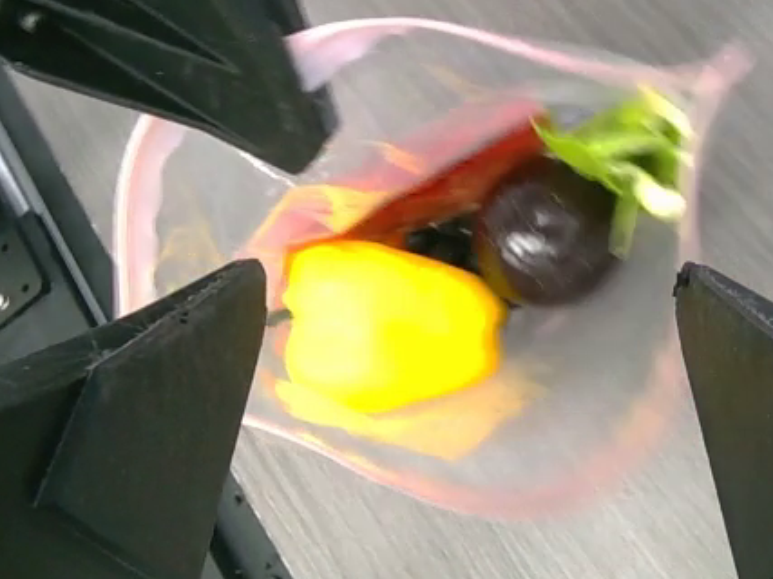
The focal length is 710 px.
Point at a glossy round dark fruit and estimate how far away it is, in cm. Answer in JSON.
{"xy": [543, 221], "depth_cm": 28.4}
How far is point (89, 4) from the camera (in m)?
0.151
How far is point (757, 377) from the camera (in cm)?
10.6
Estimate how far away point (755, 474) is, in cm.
10.7
